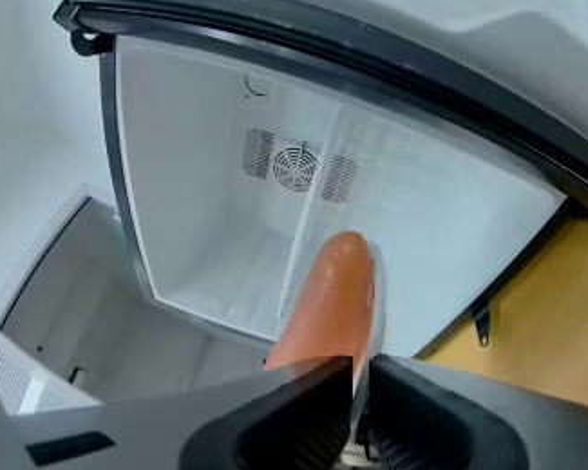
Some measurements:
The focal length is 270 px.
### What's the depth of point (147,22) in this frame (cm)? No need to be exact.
14

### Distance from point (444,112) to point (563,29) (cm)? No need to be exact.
8

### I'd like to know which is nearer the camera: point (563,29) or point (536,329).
point (563,29)

